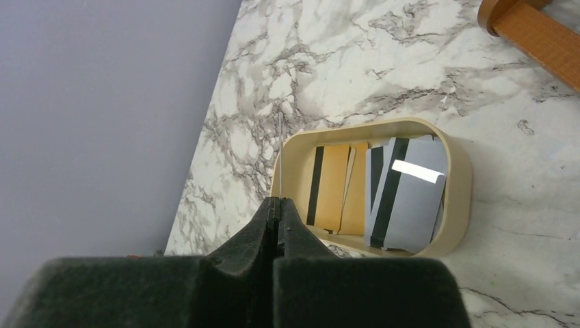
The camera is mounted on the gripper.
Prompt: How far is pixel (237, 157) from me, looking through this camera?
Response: ~0.496 m

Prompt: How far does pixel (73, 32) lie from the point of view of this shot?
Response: ~0.538 m

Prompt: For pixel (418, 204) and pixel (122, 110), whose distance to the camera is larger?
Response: pixel (122, 110)

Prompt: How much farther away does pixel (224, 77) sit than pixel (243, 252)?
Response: ~0.530 m

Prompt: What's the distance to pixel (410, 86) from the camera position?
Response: ~0.263 m

